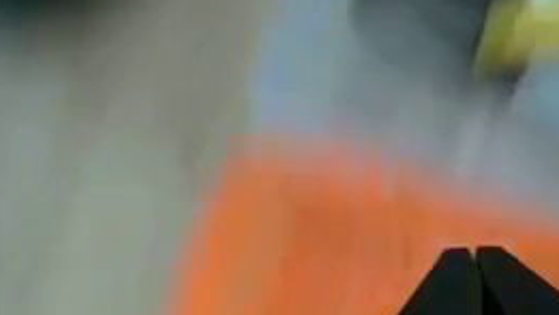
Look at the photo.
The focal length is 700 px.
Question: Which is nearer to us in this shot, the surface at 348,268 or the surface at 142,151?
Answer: The surface at 348,268 is nearer.

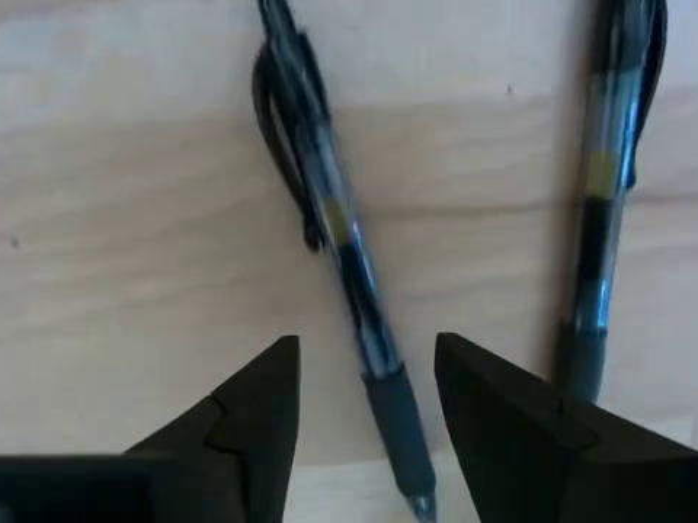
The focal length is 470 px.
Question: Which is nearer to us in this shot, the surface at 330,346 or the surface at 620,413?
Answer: The surface at 330,346 is nearer.

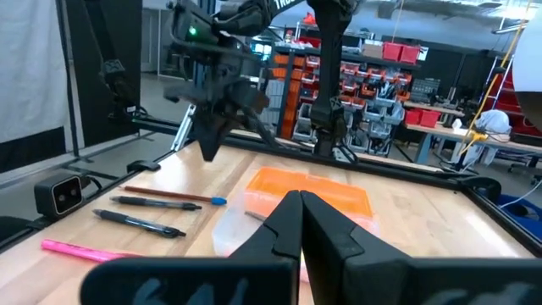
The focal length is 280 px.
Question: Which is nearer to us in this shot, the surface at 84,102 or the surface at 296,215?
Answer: The surface at 296,215 is nearer.

